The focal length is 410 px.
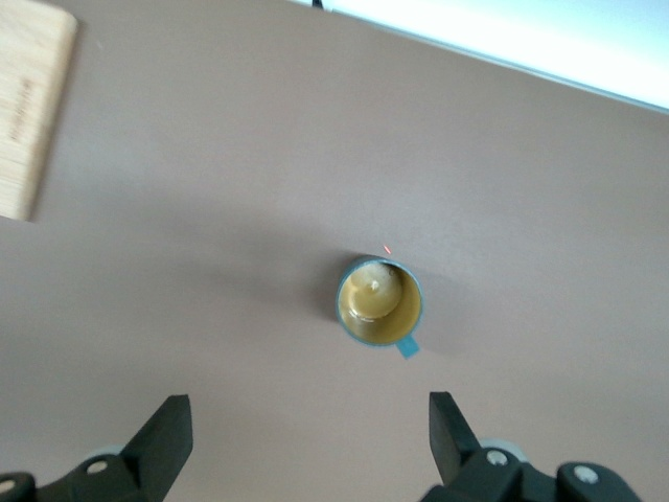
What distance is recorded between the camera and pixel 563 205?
459 millimetres

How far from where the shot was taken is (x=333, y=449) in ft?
1.55

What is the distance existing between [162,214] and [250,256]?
0.11 metres

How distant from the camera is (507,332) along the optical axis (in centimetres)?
46.5

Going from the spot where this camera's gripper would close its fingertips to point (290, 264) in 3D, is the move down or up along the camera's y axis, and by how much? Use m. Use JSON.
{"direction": "up", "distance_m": 0.047}

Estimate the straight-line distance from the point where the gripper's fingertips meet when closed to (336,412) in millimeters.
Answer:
331

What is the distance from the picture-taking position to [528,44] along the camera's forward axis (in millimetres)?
446

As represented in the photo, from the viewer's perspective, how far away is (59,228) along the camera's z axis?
18.36 inches

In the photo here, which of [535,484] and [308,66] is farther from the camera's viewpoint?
[308,66]

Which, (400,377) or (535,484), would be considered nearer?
(535,484)

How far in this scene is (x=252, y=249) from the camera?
46.5 cm

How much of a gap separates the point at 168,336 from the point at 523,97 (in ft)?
1.61

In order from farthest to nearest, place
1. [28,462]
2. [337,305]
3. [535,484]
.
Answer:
[28,462] > [337,305] > [535,484]

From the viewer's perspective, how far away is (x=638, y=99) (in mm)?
459

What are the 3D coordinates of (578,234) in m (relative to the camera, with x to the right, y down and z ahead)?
(0.277, -0.020, 0.460)

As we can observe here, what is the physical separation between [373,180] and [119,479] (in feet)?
1.31

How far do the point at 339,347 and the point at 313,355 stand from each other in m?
0.03

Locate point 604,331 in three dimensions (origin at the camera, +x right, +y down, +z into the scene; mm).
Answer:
(309, 91, 463)

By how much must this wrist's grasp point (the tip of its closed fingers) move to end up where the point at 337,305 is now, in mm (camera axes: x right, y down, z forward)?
(11, -1, 281)

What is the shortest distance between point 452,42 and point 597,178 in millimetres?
227

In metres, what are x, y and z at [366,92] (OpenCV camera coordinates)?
(0.033, -0.181, 0.457)

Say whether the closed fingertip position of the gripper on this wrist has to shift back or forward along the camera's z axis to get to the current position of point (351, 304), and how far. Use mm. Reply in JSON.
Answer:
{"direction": "forward", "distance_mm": 302}

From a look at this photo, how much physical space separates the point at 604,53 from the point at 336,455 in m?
0.54

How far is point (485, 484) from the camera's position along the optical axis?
0.09m

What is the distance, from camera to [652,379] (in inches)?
18.29

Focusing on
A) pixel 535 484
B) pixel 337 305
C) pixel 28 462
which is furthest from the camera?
pixel 28 462
